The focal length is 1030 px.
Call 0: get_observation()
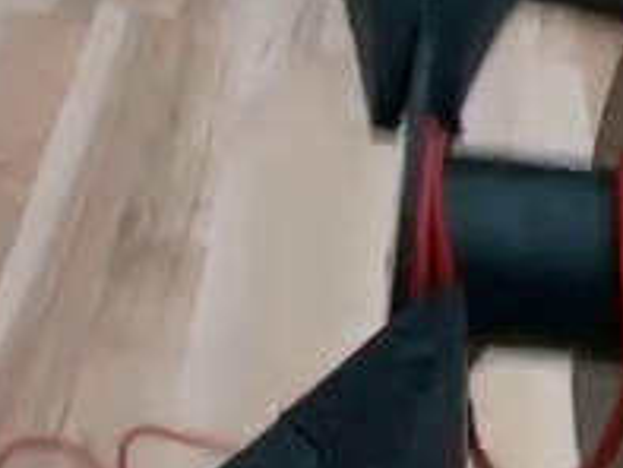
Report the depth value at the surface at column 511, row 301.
12.8 cm

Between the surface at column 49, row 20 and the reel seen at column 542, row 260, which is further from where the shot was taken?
The surface at column 49, row 20

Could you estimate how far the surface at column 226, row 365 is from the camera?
50.1 cm

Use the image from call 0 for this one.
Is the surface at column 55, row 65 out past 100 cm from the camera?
No

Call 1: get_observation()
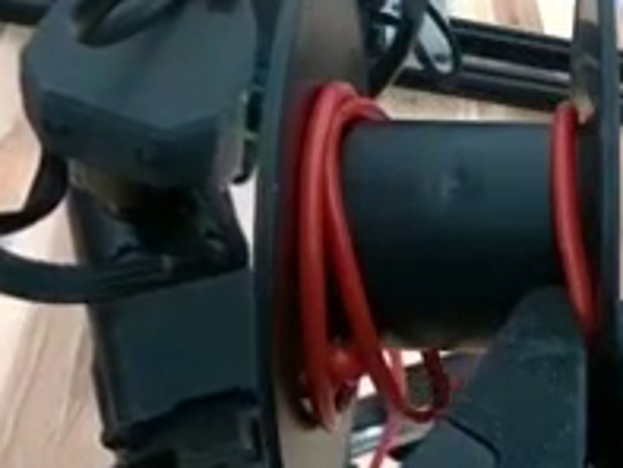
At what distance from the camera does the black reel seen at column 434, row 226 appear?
12.4 cm

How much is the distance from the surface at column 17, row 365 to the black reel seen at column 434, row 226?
45.2 cm

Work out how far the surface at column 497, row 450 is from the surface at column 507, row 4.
81.9 cm

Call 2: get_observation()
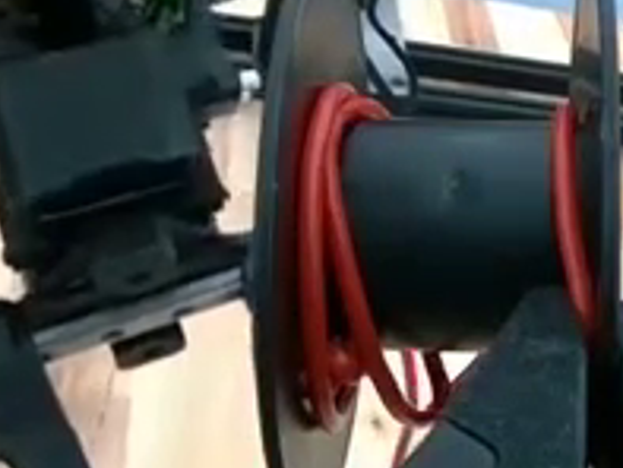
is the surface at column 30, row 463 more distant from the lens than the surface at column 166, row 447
No

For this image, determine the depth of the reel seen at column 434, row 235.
12.3 cm

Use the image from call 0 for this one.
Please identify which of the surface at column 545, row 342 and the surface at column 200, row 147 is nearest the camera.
The surface at column 545, row 342

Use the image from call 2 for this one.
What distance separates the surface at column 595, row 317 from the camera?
9.7 cm

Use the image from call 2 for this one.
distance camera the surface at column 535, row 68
81.0 cm

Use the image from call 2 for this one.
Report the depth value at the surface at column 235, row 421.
55.9 cm

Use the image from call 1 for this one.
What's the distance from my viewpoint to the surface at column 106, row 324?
33.4 cm

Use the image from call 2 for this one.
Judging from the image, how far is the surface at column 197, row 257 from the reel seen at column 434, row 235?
18.7 cm

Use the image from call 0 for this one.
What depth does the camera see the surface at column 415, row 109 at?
13.9 cm

